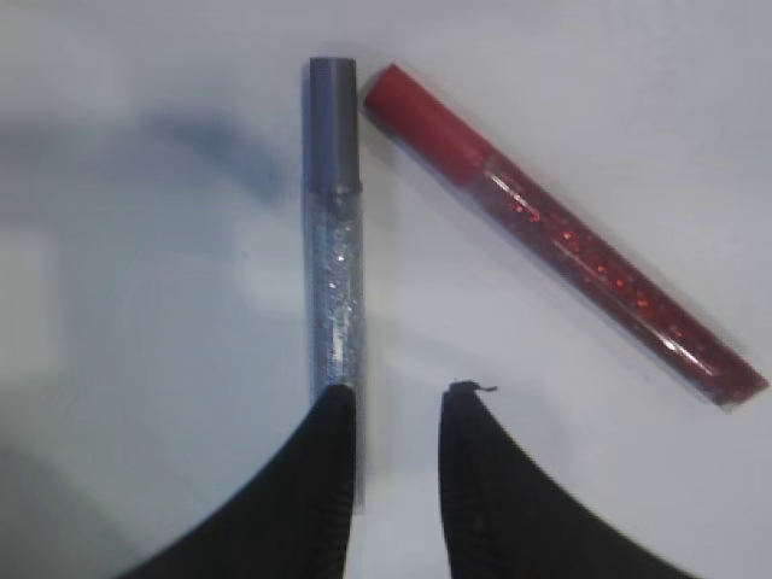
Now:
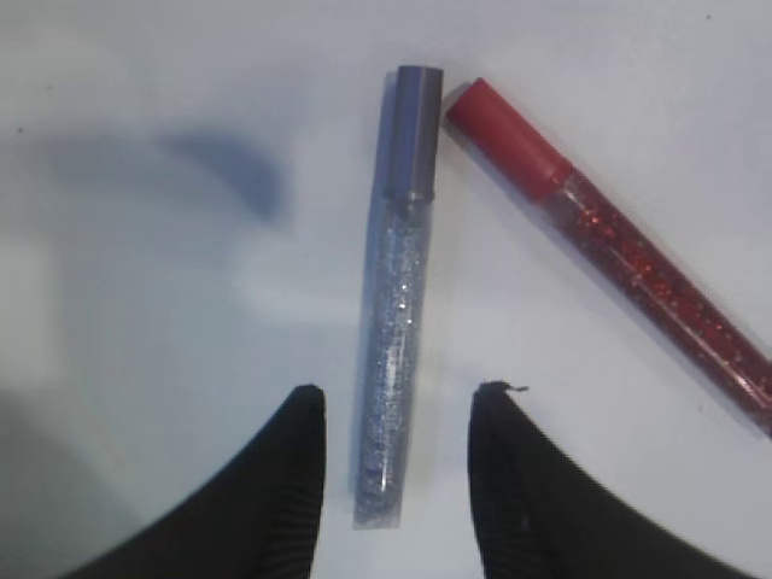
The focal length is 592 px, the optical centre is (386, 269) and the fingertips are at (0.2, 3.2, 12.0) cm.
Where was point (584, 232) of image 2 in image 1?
[511, 213]
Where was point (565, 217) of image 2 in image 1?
[491, 200]
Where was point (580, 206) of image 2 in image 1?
[504, 188]
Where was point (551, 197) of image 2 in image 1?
[477, 181]
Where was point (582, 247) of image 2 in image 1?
[510, 228]
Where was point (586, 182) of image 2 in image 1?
[508, 163]
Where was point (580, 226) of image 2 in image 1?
[507, 207]
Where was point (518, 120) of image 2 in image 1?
[434, 104]
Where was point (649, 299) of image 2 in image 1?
[581, 275]
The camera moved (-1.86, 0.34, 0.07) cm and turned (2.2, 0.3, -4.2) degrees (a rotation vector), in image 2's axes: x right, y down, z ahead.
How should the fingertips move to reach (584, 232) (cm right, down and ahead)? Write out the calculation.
Match in image 1: (511, 213)
Lens distortion: small
With the camera's turn undone = (511, 213) rotated by (-2.2, -0.3, 4.2) degrees = (510, 245)
Parallax in x = 510 − 584 = -74 px
Pixels from centre = 510 − 386 = 124 px
Depth = (focal length × move right − pixels from centre × move ahead) ÷ parallax = (592 × (-1.86) − 124 × 0.07) ÷ (-74) = (-1101.12 − 8.68) ÷ (-74) = -1109.8 ÷ (-74) = 15.0 cm
Right of the camera = (x − centre x) × depth ÷ focal length = (584 − 386) × 15.0 ÷ 592 = 5.0 cm
Down from the camera = (y − centre y) × depth ÷ focal length = (232 − 269) × 15.0 ÷ 592 = -0.9 cm
From the fingertips = (right, down, depth) − fingertips = (5.0, -0.9, 15.0) − (0.2, 3.2, 12.0) = (4.8, -4.1, 3.0) cm
Would the fingertips close on that exact spot? no
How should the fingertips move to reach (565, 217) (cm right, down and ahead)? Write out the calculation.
Match in image 1: (491, 200)
Lens distortion: small
With the camera's turn undone = (491, 200) rotated by (-2.2, -0.3, 4.2) degrees = (491, 231)
Parallax in x = 491 − 565 = -74 px
Pixels from centre = 491 − 386 = 105 px
Depth = (focal length × move right − pixels from centre × move ahead) ÷ parallax = (592 × (-1.86) − 105 × 0.07) ÷ (-74) = (-1101.12 − 7.35) ÷ (-74) = -1108.47 ÷ (-74) = 15.0 cm
Right of the camera = (x − centre x) × depth ÷ focal length = (565 − 386) × 15.0 ÷ 592 = 4.5 cm
Down from the camera = (y − centre y) × depth ÷ focal length = (217 − 269) × 15.0 ÷ 592 = -1.3 cm
From the fingertips = (right, down, depth) − fingertips = (4.5, -1.3, 15.0) − (0.2, 3.2, 12.0) = (4.3, -4.5, 3.0) cm
Would the fingertips close on that exact spot? no
